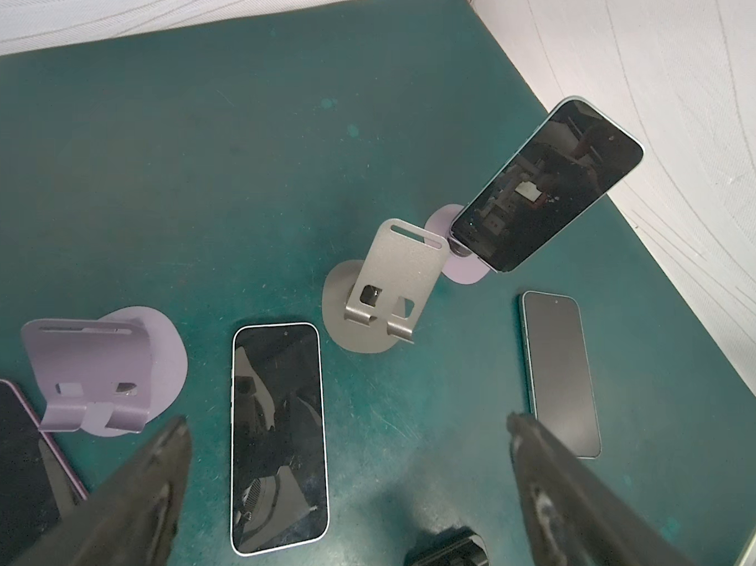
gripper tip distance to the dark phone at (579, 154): 270 mm
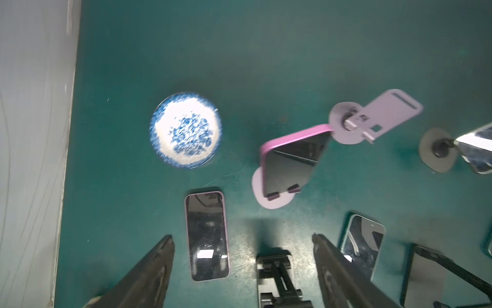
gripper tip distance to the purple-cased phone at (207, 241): 255 mm
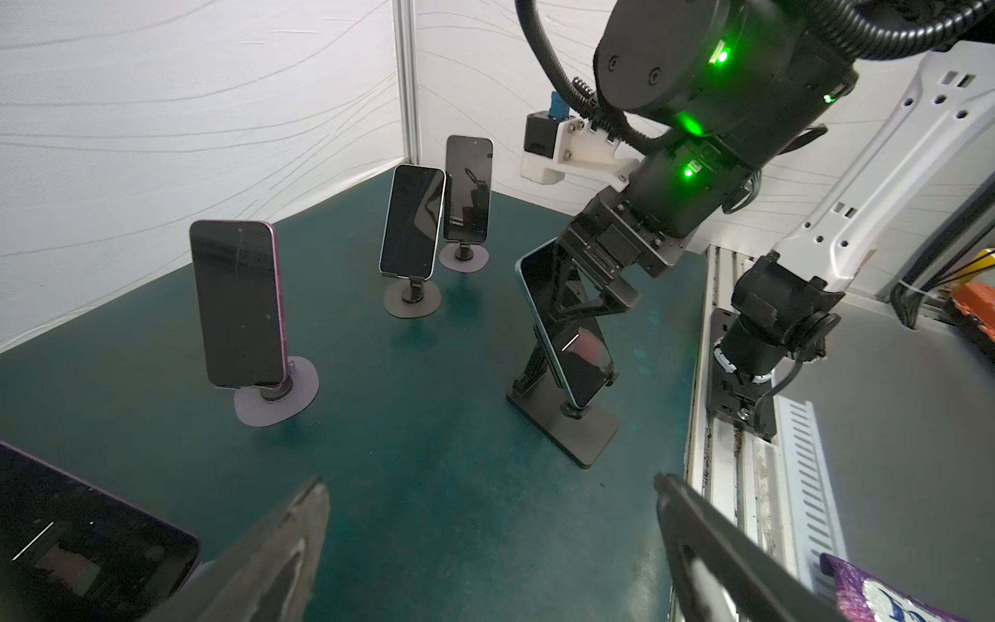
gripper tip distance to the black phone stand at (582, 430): 304 mm
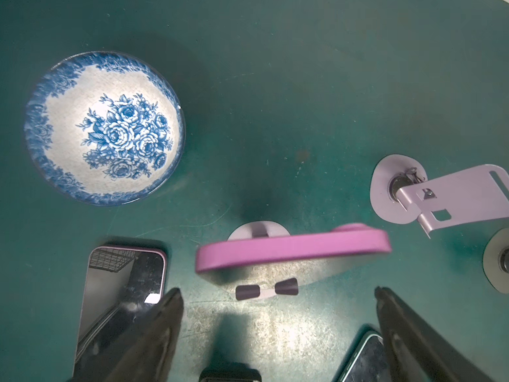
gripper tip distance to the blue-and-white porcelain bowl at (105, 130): 230 mm
